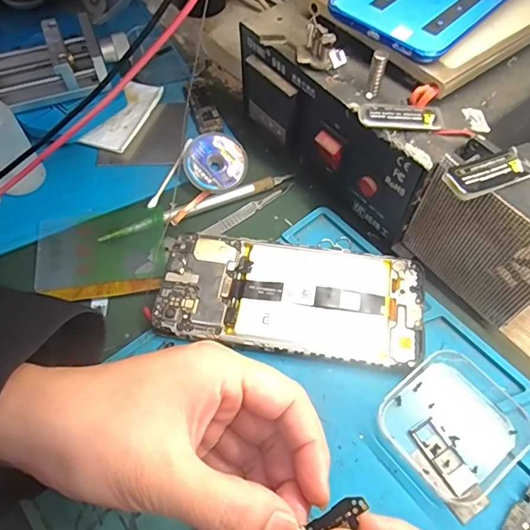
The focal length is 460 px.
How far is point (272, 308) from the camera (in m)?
0.28
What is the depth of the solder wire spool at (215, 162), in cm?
33.9
